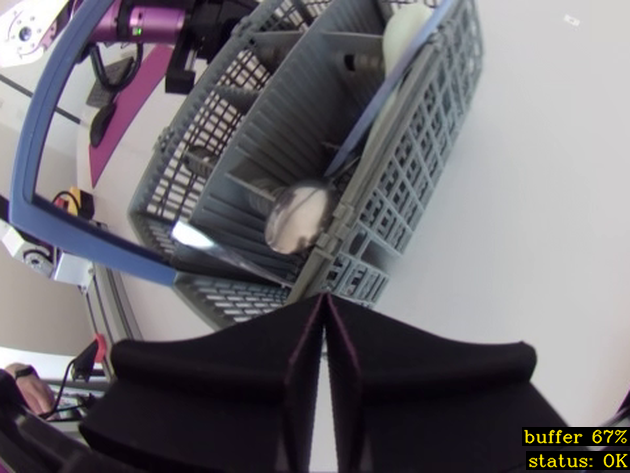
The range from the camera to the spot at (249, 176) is 0.174 m.
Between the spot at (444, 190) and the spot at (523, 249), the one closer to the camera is the spot at (523, 249).
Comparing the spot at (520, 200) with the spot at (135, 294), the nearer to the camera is the spot at (520, 200).
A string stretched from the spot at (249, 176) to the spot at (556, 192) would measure 0.213 m.
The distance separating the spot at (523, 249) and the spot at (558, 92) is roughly 0.147 m.
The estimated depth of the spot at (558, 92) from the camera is 0.169 m.
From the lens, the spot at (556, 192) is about 0.163 m away.
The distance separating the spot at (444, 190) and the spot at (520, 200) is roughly 0.059 m.
